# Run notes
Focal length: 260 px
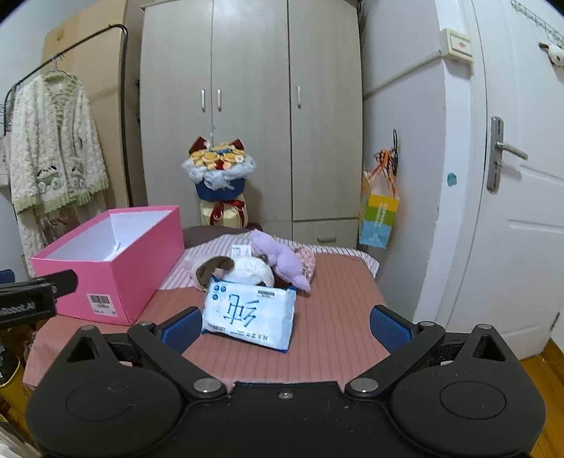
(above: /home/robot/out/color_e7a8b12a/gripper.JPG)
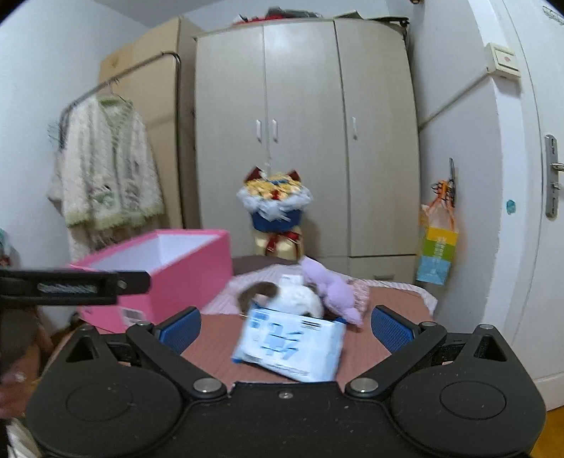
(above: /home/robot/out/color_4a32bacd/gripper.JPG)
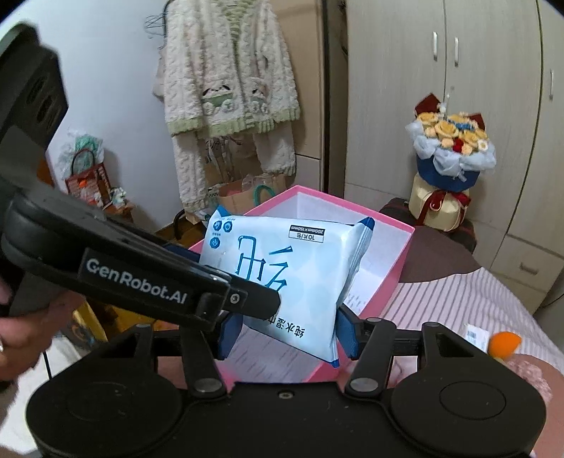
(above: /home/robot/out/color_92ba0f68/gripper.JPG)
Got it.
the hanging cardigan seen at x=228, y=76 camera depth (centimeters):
83.5
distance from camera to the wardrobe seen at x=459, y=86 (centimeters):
62.8
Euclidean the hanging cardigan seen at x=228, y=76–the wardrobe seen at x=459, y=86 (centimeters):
79.3
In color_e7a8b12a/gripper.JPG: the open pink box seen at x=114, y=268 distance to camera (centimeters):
30.5
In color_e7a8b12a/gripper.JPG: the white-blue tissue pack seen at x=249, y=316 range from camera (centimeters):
32.4
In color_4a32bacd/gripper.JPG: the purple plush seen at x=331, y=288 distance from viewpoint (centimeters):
36.2
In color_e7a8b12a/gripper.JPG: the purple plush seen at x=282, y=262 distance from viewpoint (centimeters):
41.0
